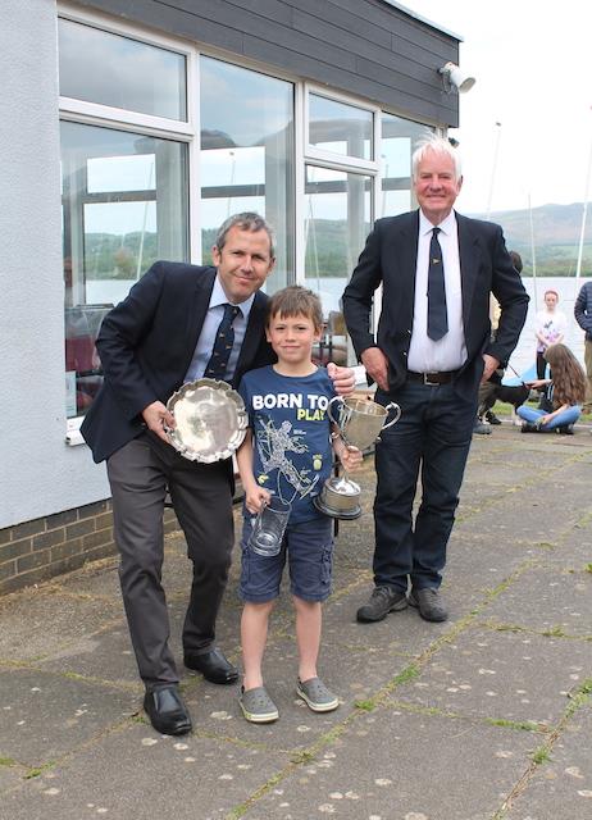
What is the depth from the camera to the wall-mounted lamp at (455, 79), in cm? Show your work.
Edges: (440, 67), (472, 89)
Actual size parallel to the image plane ≈ 36.0 cm
Size in pixels = sqrt((472 - 440)^2 + (89 - 67)^2) = 39 px
Focal length ≈ 1090 px
Depth = focal length * actual size / size in pixels = 1090 * 36.0 / 39 = 1006.2 cm
